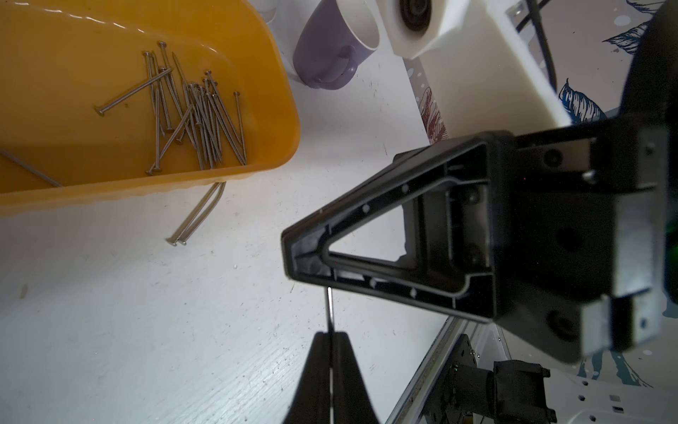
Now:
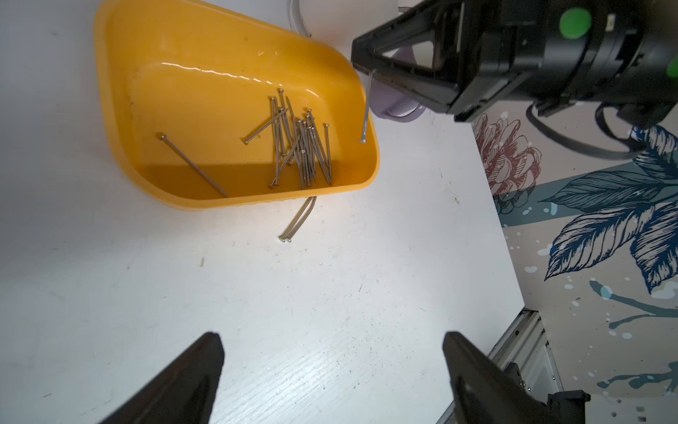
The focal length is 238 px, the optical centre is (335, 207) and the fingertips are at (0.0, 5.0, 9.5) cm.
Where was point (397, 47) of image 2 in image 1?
out of view
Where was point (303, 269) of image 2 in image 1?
[209, 276]
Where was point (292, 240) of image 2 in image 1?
[189, 242]
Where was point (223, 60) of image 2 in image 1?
out of view
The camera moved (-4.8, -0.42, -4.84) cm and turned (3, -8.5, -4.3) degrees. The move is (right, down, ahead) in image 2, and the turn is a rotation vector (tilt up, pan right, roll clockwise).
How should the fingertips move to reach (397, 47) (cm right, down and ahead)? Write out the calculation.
Match in image 1: out of view, so can't triangulate
Estimated depth ≈ 16.4 cm
Right of the camera ≈ 4.3 cm
Down from the camera ≈ -10.4 cm
From the fingertips = (right, down, depth) - fingertips = (4.3, -10.4, 16.4) - (0.0, 5.0, 9.5) = (4.3, -15.4, 6.9) cm
Would the fingertips close on that exact spot? no
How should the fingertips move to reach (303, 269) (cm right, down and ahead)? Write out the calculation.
Match in image 1: (209, 276)
Lens distortion: small
Corrected for the turn = (209, 276) rotated by (-3, 8.5, 4.3) degrees = (245, 277)
Shift in x = 245 - 303 = -58 px
Pixels from centre = 245 - 335 = -90 px
Depth = (focal length * move right - pixels from centre * move ahead) / shift = (238 * (-4.8) - (-90) * (-4.84)) / (-58) = (-1142.4 - 435.6) / (-58) = -1578 / (-58) = 27.2 cm
Right of the camera ≈ -3.7 cm
Down from the camera ≈ 6.6 cm
From the fingertips = (right, down, depth) - fingertips = (-3.7, 6.6, 27.2) - (0.0, 5.0, 9.5) = (-3.7, 1.6, 17.7) cm
Would the fingertips close on that exact spot? no
